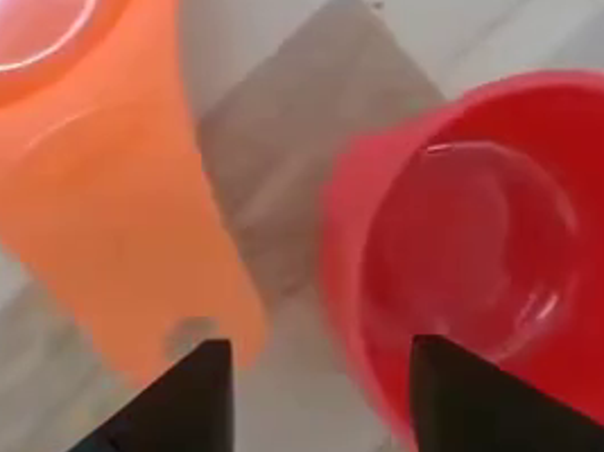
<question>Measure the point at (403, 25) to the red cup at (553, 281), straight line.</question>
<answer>roughly 7.1 centimetres</answer>
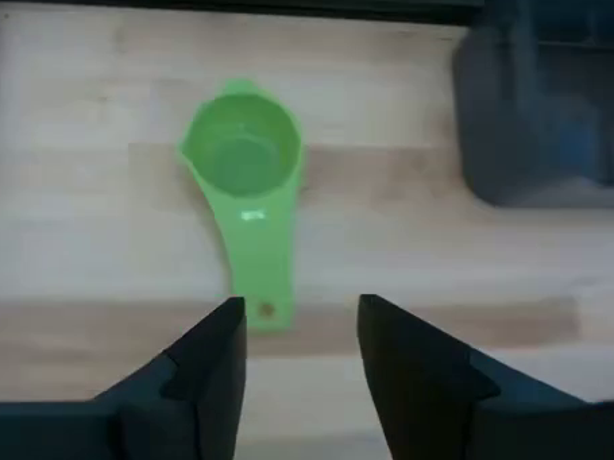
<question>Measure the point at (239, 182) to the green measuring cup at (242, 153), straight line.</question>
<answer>roughly 1.8 centimetres</answer>
